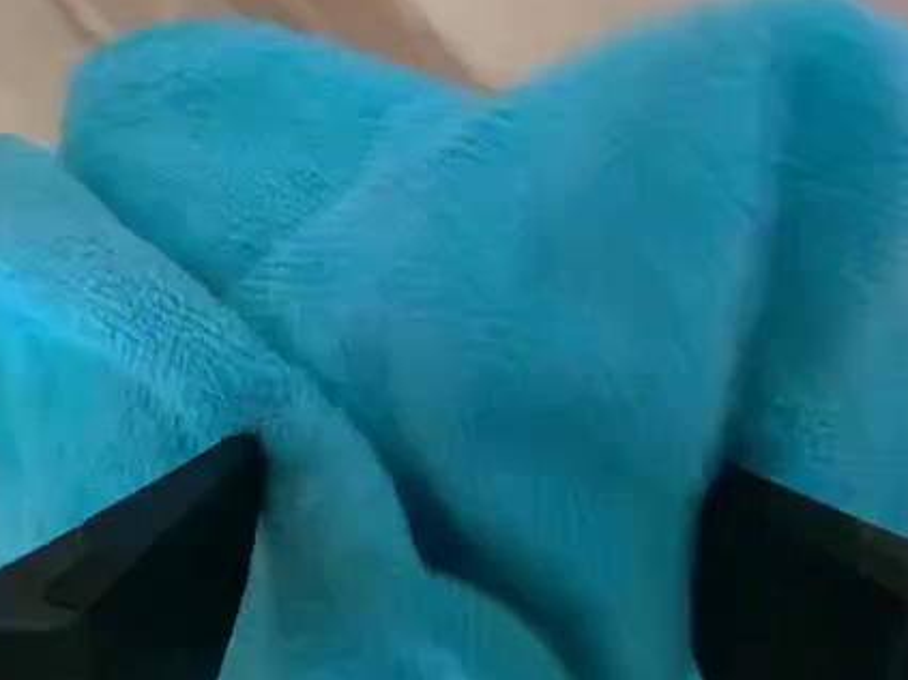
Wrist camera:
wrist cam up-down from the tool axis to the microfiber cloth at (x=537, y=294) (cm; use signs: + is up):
+2.8
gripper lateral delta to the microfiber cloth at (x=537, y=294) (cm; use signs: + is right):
+1.0
